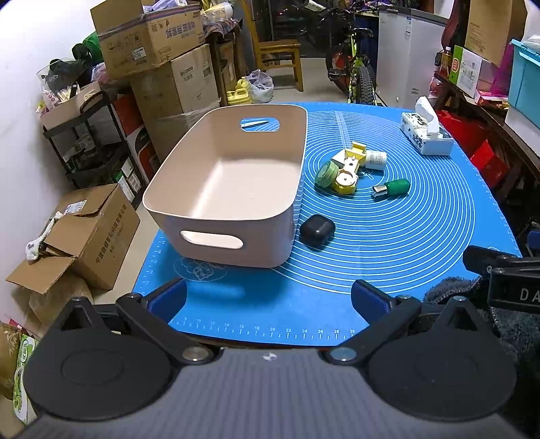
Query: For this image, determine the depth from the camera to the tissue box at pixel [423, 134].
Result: About 18.8 inches.
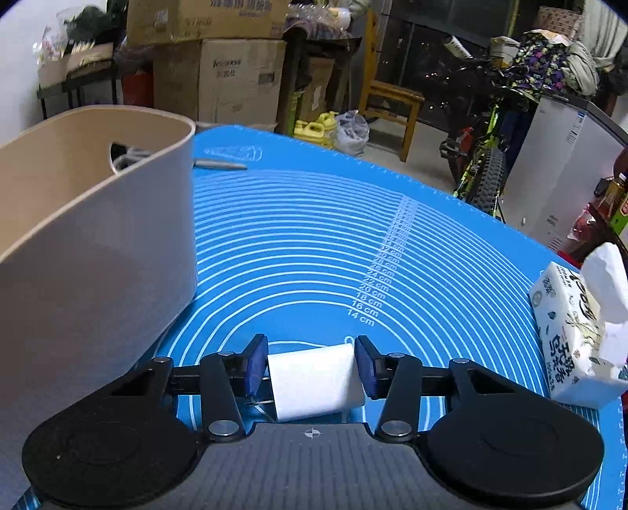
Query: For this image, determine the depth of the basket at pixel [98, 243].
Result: About 3.4 inches.
